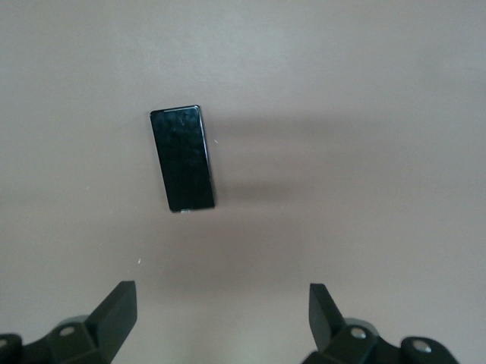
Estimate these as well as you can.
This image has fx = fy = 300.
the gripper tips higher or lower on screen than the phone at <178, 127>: Lower.
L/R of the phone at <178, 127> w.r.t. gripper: Left.
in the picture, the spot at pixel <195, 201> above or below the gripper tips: Above.
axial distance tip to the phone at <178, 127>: 10.9 in.
